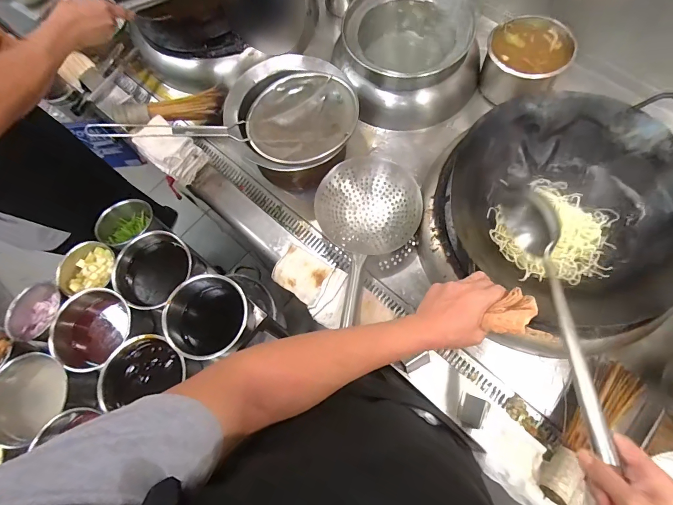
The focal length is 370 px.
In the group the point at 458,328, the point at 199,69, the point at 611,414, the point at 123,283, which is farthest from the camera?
the point at 199,69

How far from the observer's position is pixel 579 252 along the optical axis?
69.1cm

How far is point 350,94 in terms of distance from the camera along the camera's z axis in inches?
30.96

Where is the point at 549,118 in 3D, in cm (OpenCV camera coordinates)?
(41.6, -26.1, 71.2)

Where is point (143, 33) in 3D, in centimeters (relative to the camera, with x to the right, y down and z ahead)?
(-50.7, -57.5, 95.8)

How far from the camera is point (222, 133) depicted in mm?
774

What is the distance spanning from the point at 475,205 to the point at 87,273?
0.827m

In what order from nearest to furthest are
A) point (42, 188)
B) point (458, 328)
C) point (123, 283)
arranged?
1. point (458, 328)
2. point (123, 283)
3. point (42, 188)

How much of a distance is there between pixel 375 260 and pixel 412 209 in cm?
14.4

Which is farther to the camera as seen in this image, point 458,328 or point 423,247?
point 423,247

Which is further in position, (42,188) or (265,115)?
(42,188)

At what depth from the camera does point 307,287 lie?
31.06 inches

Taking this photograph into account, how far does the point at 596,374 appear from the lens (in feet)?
2.244

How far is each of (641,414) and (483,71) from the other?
2.712 ft

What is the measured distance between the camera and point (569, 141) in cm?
75.2

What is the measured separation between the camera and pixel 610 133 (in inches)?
27.67

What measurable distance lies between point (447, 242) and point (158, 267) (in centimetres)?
60.4

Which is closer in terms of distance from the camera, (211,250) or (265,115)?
(265,115)

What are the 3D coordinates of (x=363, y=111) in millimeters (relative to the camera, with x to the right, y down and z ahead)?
(71, -377, 974)

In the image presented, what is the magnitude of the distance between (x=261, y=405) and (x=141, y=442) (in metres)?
0.172

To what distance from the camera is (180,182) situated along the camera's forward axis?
2.856 feet

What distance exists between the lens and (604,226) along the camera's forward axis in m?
0.711

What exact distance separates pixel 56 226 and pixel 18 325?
412 millimetres
